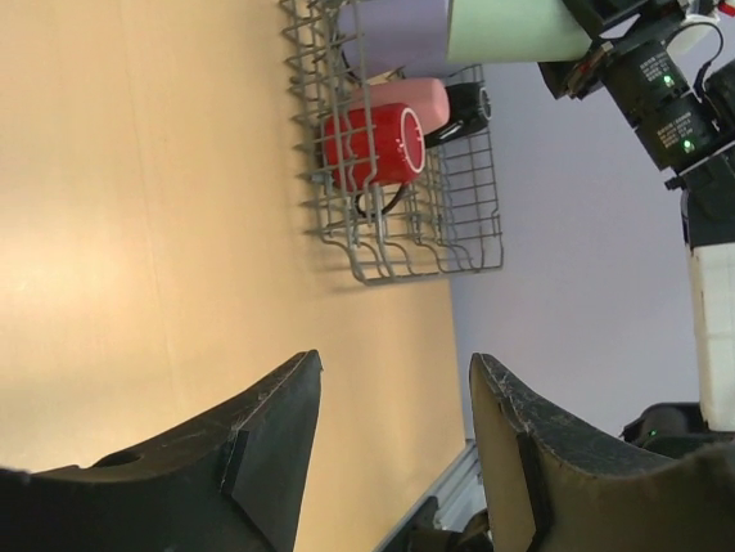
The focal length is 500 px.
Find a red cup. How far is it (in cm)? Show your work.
Location: (398, 162)
Endpoints: (325, 154), (423, 139)
Size in the image = sqrt((423 - 325)^2 + (154 - 139)^2) = 99 px
Physical size: about 11.1 cm
Distance from the camera = focal length * physical size / size in the image = 500 * 11.1 / 99 = 56.1 cm
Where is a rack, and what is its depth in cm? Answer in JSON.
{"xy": [441, 230], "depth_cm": 85.6}
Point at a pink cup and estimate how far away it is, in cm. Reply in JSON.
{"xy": [424, 95], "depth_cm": 57.2}
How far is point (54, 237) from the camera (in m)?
0.294
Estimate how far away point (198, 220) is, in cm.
39.3
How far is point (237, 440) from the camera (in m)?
0.083
